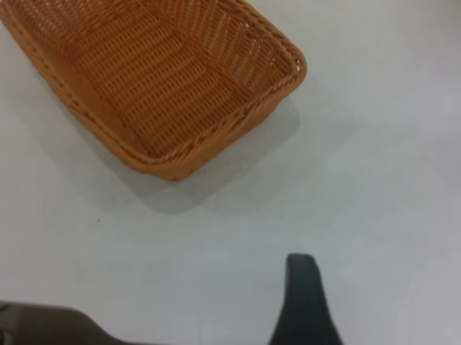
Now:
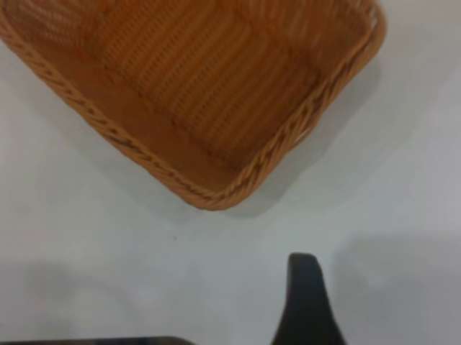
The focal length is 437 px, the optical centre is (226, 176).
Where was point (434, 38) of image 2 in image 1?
[343, 108]
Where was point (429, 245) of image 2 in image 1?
[317, 259]
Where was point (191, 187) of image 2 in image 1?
[132, 153]
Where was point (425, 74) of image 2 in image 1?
[332, 131]
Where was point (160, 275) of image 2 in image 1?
[78, 251]
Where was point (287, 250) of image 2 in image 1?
[199, 245]
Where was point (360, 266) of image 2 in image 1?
[259, 267]
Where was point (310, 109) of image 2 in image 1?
[240, 114]
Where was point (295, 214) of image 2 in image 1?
[213, 217]
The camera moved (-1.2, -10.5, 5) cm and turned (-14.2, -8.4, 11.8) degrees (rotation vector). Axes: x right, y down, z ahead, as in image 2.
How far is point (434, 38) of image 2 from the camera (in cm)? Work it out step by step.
In image 1: (343, 108)
Lens distortion: small
Without the rotation = (343, 108) rotated by (14.2, 8.4, -11.8) degrees = (397, -50)
Parallax in y = -50 - 38 = -88 px
Pixels from centre = -50 - 176 = -226 px
Depth = (focal length * move down - pixels from centre * move ahead) / parallax = (437 * (-10.5) - (-226) * 5) / (-88) = (-4588.5 - (-1130)) / (-88) = -3458.5 / (-88) = 39.3 cm
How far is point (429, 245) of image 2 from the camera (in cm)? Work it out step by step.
In image 1: (317, 259)
Lens distortion: small
Without the rotation = (317, 259) rotated by (14.2, 8.4, -11.8) degrees = (389, 124)
Parallax in y = 124 - 245 = -121 px
Pixels from centre = 124 - 176 = -52 px
Depth = (focal length * move down - pixels from centre * move ahead) / parallax = (437 * (-10.5) - (-52) * 5) / (-121) = (-4588.5 - (-260)) / (-121) = -4328.5 / (-121) = 35.8 cm
